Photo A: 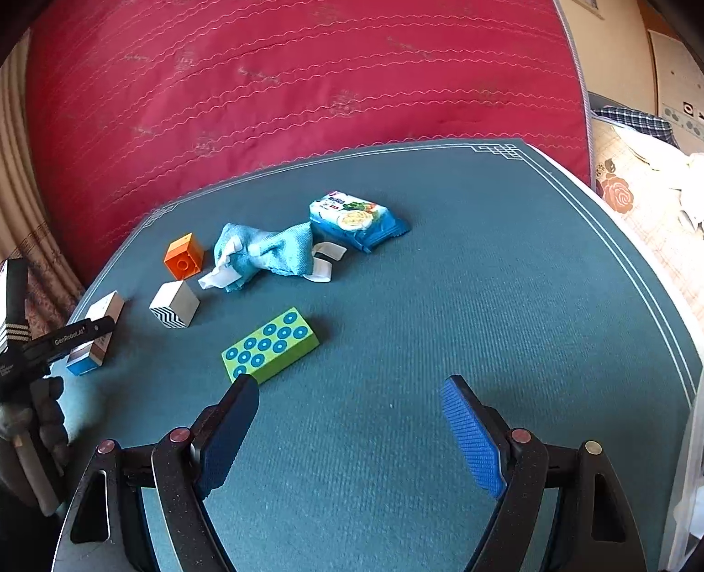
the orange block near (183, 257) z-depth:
0.258 metres
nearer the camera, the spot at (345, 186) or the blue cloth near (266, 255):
the blue cloth near (266, 255)
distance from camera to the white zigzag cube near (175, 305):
0.201 metres
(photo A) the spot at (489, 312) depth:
0.168 metres
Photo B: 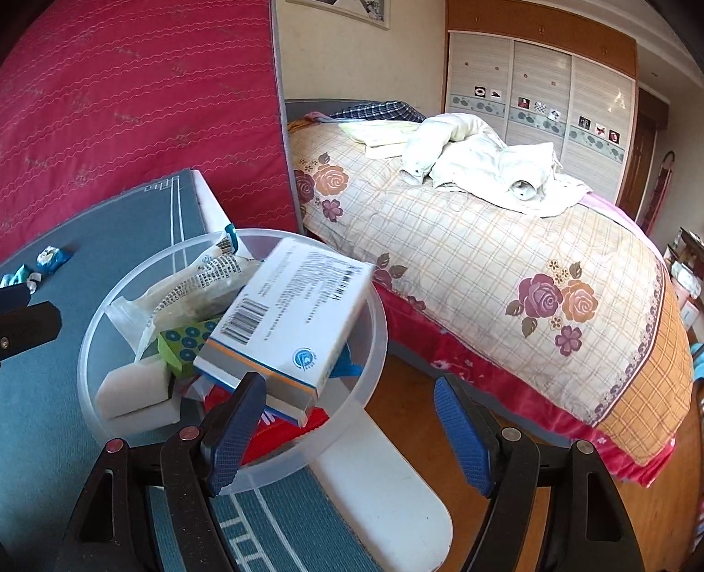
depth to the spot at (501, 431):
0.069 metres
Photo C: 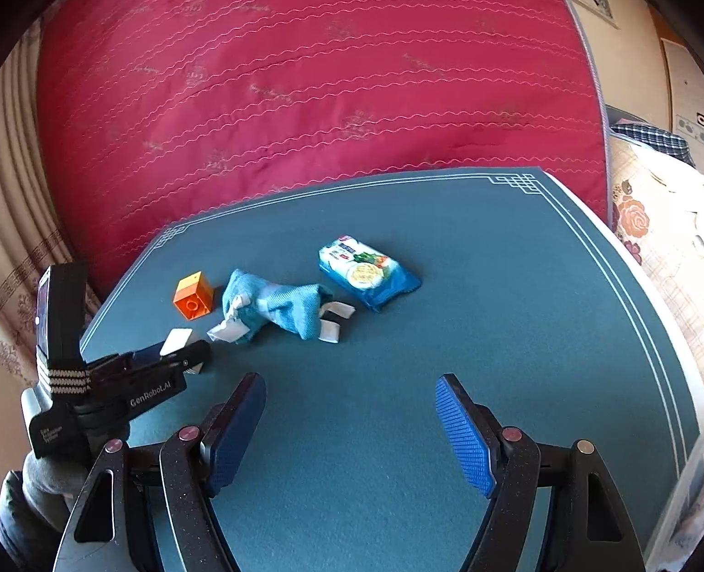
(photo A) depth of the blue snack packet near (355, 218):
0.234 metres
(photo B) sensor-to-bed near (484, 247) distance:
0.734 metres
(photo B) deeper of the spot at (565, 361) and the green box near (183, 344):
the spot at (565, 361)
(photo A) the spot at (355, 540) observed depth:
0.090 metres
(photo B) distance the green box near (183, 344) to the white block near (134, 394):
0.043 metres
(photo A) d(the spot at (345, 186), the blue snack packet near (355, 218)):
0.124 metres
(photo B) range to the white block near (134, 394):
0.110 metres
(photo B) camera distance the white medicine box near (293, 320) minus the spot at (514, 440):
0.076 metres
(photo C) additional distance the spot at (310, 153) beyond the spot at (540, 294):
0.317 metres
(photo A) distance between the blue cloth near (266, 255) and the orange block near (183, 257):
0.116 metres
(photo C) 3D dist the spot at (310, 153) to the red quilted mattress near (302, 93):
0.134 metres
